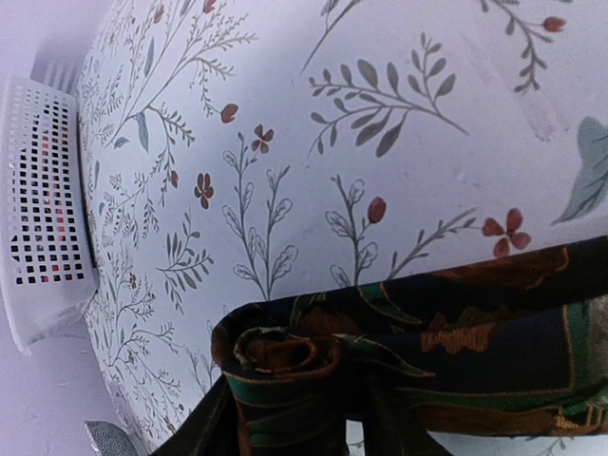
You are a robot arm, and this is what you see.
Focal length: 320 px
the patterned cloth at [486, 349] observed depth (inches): 2.4
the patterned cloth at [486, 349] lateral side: right
